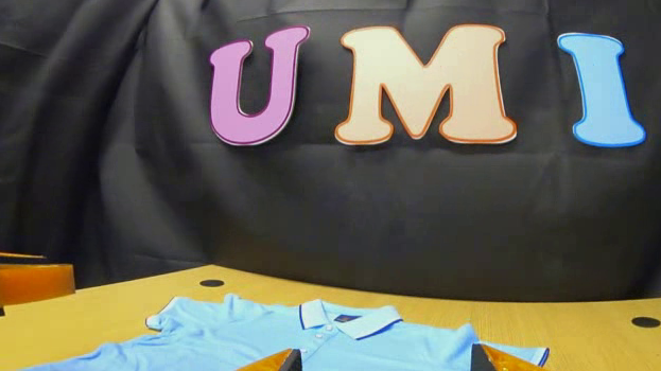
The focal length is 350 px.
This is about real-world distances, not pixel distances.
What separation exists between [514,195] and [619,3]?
656 millimetres

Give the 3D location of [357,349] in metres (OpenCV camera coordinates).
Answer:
(0.027, 0.241, 0.393)

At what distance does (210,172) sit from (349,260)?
40.8cm

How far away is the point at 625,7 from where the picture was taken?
475 millimetres

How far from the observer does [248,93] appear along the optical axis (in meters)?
0.771

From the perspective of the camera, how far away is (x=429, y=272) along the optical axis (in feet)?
2.068

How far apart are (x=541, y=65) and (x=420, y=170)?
0.368 m

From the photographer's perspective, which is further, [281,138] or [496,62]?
[281,138]

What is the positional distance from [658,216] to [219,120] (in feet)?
3.353

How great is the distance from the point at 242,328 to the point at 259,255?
1.030 feet

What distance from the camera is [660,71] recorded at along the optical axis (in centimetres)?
44.0

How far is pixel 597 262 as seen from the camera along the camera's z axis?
493 millimetres

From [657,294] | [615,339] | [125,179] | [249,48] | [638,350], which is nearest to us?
[638,350]

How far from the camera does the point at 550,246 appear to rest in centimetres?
53.4

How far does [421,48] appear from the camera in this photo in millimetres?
658

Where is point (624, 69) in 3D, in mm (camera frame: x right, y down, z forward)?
(610, -305, 481)

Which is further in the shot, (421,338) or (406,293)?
(406,293)

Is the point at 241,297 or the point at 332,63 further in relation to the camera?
the point at 332,63

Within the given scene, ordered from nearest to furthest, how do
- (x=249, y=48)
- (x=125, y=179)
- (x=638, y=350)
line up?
(x=638, y=350) < (x=249, y=48) < (x=125, y=179)

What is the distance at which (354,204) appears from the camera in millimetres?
680

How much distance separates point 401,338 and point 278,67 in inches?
26.47

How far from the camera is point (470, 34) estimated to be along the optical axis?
0.622 metres

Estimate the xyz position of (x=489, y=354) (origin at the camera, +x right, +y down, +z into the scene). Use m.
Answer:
(0.063, 0.080, 0.113)
